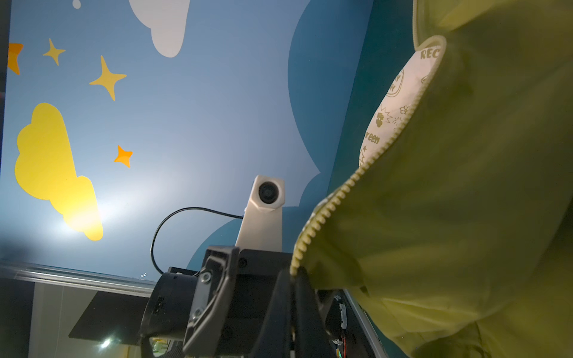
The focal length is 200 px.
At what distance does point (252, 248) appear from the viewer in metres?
0.169

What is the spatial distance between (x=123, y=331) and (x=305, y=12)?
3.752ft

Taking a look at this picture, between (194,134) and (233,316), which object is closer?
(233,316)

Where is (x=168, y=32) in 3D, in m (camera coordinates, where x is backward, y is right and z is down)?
(-0.573, -0.341, -0.351)

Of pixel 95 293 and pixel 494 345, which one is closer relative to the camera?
pixel 494 345

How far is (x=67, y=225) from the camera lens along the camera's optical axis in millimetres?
613

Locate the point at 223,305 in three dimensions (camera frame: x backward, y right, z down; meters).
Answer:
(-0.131, -0.042, 0.087)

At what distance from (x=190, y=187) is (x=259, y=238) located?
54.2 cm

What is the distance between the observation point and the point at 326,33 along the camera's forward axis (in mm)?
618

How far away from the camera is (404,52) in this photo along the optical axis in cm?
36.8

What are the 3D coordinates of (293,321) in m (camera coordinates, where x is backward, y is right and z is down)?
(-0.066, 0.002, 0.049)

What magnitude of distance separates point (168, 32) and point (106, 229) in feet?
1.947

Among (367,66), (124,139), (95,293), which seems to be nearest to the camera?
(367,66)

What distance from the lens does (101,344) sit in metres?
0.657

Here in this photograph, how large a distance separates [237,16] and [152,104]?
348 mm

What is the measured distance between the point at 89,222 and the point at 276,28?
2.620ft

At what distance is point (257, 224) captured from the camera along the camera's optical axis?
0.604 feet

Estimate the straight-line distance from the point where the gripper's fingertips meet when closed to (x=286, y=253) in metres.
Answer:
0.062

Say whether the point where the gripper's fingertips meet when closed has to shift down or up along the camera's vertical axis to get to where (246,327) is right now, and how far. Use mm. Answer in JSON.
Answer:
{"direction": "down", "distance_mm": 51}

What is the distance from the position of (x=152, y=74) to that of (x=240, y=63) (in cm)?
25.8

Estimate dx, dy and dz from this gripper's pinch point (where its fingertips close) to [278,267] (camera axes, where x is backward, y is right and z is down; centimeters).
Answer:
(-5.5, -0.6, 2.2)

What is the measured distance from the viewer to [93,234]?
625 mm

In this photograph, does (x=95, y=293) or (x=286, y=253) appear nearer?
(x=286, y=253)

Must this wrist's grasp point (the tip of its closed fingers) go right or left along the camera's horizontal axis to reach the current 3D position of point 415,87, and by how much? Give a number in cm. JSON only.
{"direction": "right", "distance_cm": 15.5}

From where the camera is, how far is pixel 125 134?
1.958 ft

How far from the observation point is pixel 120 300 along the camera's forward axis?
72.0cm

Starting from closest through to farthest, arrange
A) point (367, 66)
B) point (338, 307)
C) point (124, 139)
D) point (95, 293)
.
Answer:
point (338, 307), point (367, 66), point (124, 139), point (95, 293)
